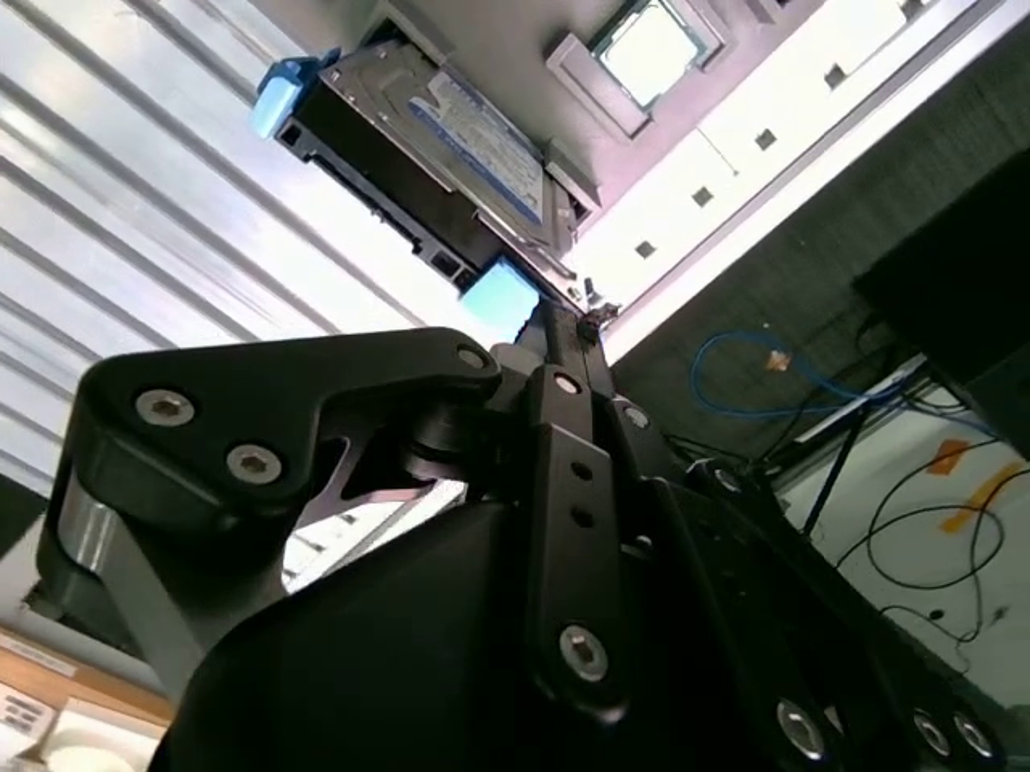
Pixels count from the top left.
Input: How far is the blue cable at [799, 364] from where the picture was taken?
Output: 131.2 centimeters
